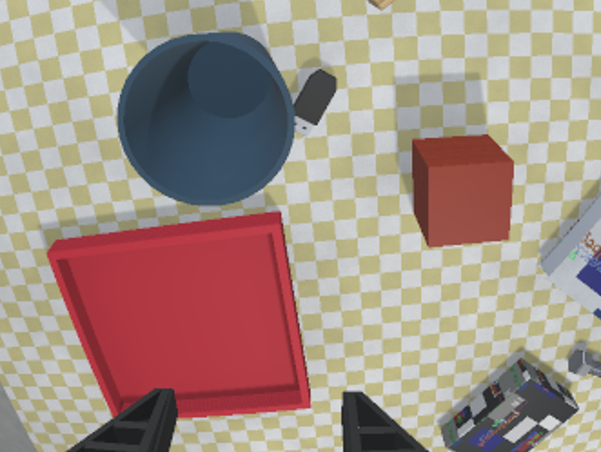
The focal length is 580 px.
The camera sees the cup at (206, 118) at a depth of 31 centimetres.
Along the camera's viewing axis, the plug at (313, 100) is 31 centimetres out.
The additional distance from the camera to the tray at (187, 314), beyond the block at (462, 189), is 9 centimetres.
